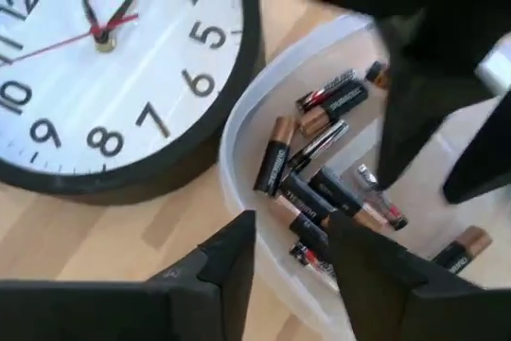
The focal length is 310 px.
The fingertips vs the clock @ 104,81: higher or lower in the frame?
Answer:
Lower.
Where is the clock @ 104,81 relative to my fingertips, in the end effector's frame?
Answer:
4.5 in left, 1.7 in up, 4.2 in forward.
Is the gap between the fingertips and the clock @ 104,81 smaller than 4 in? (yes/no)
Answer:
No.
